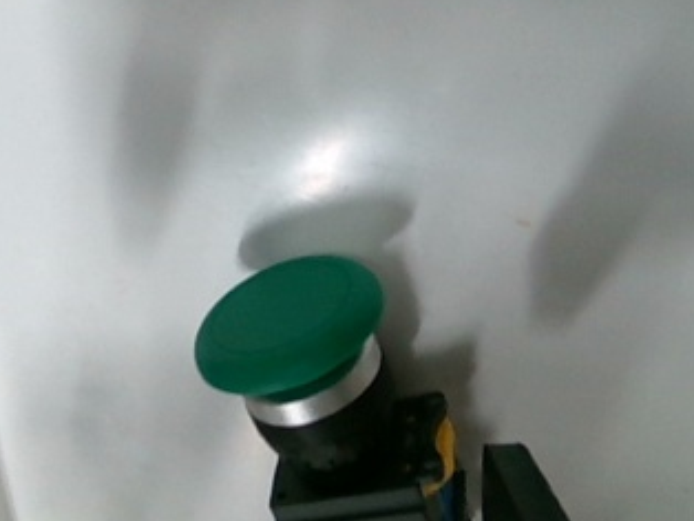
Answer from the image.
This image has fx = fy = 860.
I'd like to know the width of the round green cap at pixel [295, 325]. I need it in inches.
1.6
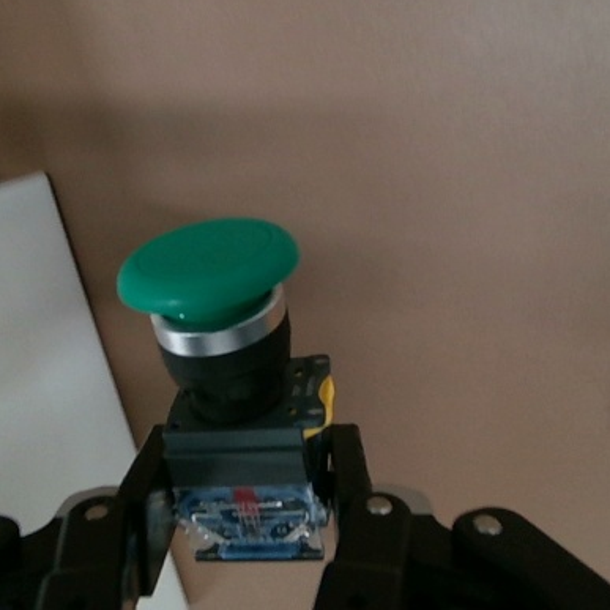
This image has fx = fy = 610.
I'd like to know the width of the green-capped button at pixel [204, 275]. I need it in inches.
1.4
